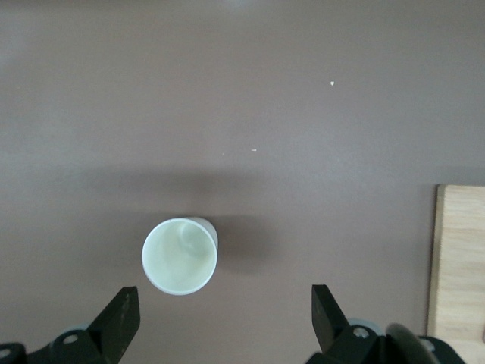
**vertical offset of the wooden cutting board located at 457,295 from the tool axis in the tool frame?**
3.8 in down

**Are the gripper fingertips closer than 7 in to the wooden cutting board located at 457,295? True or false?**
False

